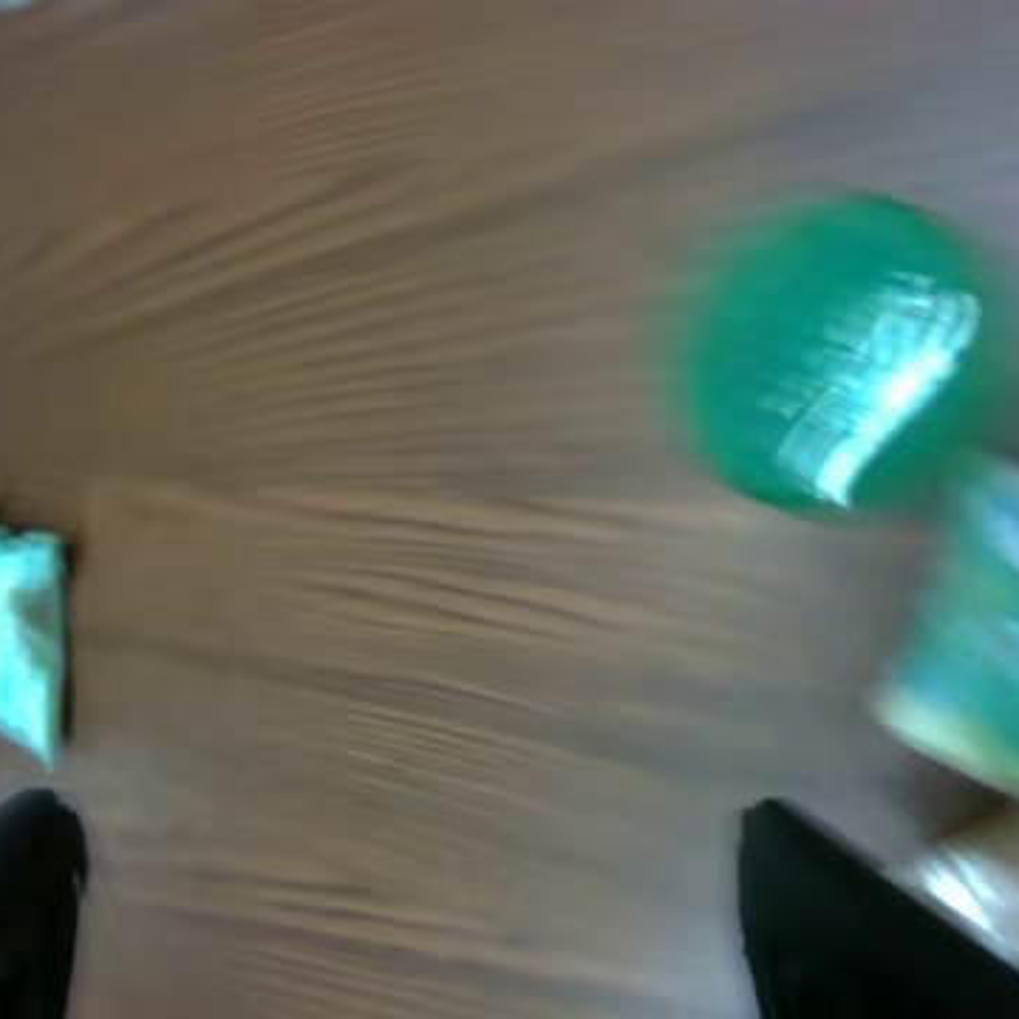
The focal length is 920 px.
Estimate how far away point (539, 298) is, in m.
0.306
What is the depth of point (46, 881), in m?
0.084
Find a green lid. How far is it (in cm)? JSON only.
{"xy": [850, 329], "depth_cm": 17.8}
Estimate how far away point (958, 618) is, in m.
0.226
